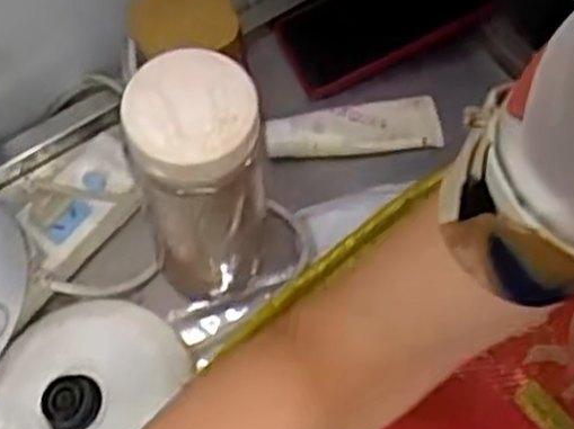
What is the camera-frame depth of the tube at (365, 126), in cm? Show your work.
Edges: (266, 140), (440, 122)
Actual span across the view ≈ 13.0 cm
Span in pixels = √((440 − 266)² + (140 − 122)²) = 175 px
Focal length ≈ 900 px
Distance = focal length × actual span ÷ span in pixels = 900 × 13.0 ÷ 175 = 66.9 cm
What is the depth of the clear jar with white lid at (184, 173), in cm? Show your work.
Edges: (177, 48), (222, 295)
Actual span across the view ≈ 15.3 cm
Span in pixels = √((222 − 177)² + (295 − 48)²) = 251 px
Distance = focal length × actual span ÷ span in pixels = 900 × 15.3 ÷ 251 = 54.9 cm
